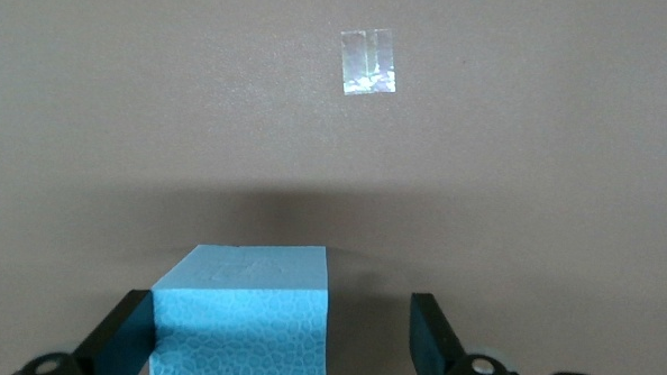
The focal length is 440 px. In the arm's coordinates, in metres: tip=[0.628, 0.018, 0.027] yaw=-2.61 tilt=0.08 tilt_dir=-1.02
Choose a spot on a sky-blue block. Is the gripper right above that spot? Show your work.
Sky-blue block: pixel (241, 311)
Spot straight below the gripper: (283, 301)
Gap right in the image ≈ -0.012 m
Gap up in the image ≈ 0.003 m
Image right, in the arm's axes = (cos(yaw), sin(yaw)) = (cos(-2.61), sin(-2.61)) = (-0.862, -0.507)
Image up, in the arm's axes = (-sin(yaw), cos(yaw)) = (0.507, -0.862)
Move = gap right * image right + gap up * image up = -0.012 * (-0.862, -0.507) + 0.003 * (0.507, -0.862) = (0.012, 0.003) m
Goal = tip + move = (0.628, 0.018) + (0.012, 0.003) = (0.640, 0.021) m
Distance to move = sqrt(0.012^2 + 0.003^2) = 0.012 m
Lined up (within 0.02 m)? 0.012 < 0.02, so yes
